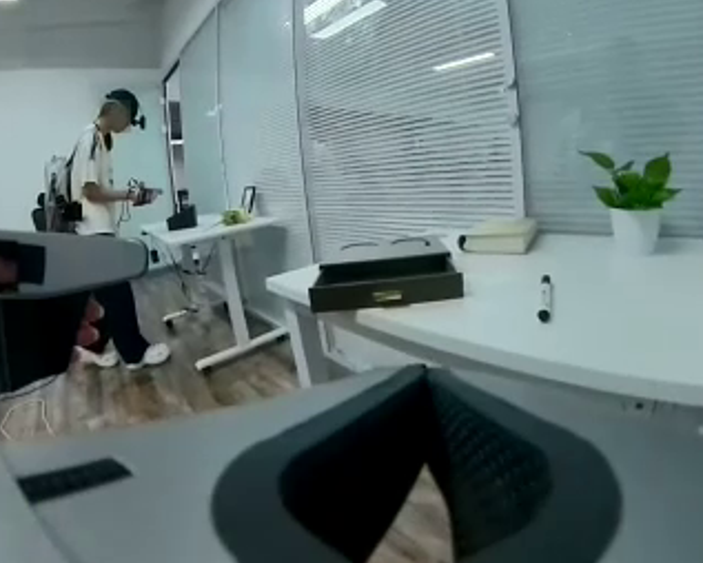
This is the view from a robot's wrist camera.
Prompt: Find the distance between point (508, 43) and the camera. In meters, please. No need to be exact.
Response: About 0.7m

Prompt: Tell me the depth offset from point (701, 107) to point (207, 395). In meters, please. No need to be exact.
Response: About 1.3m

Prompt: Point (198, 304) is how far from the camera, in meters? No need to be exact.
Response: About 3.0m

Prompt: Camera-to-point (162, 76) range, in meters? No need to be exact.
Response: About 3.5m

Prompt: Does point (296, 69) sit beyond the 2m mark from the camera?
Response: No

